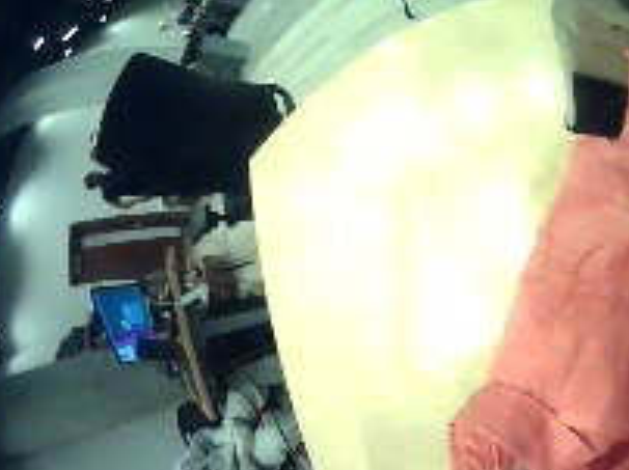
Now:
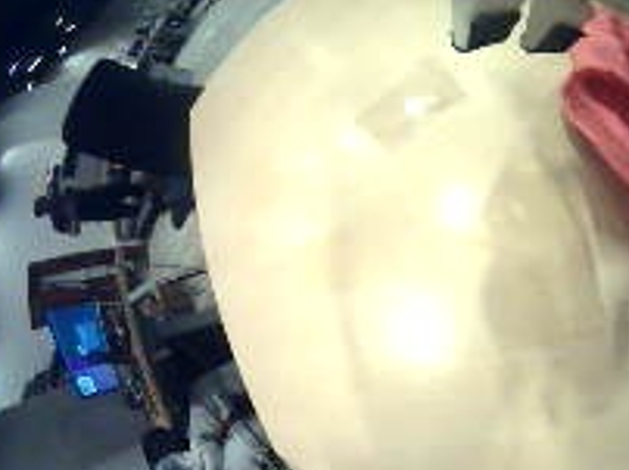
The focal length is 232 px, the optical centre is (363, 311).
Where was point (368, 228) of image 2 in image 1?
[436, 439]
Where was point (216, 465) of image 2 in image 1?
[246, 447]
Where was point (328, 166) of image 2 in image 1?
[415, 378]
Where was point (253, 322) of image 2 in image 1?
[324, 423]
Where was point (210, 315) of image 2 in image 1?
[258, 317]
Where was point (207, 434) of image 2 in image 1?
[241, 417]
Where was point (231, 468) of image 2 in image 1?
[260, 451]
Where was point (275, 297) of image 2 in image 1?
[348, 425]
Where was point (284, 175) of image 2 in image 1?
[370, 352]
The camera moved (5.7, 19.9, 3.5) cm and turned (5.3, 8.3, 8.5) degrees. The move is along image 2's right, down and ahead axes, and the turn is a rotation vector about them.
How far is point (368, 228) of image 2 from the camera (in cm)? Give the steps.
Match in image 1: (436, 439)
Lens distortion: too large to triangulate
Estimated depth ≈ 17.0 cm
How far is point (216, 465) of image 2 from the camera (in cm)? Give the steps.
Match in image 1: (246, 447)
Lens distortion: too large to triangulate
Estimated depth ≈ 85.8 cm
